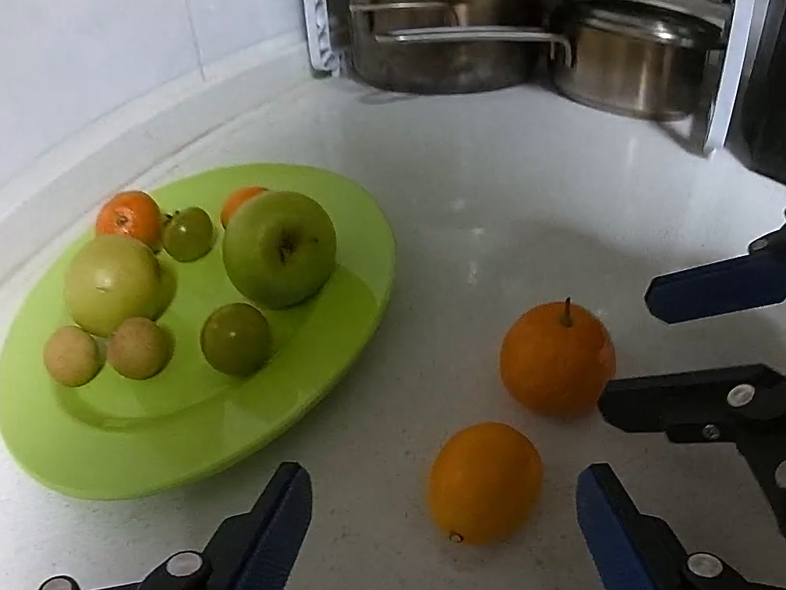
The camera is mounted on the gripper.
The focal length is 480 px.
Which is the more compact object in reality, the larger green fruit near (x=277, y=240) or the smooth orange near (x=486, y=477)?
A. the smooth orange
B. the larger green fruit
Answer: A
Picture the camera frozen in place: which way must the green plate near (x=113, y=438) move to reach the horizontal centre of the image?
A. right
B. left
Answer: A
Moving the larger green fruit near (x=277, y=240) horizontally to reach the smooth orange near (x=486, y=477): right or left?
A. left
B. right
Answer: B
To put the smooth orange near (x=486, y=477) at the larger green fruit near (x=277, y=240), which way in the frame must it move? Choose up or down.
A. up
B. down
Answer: A
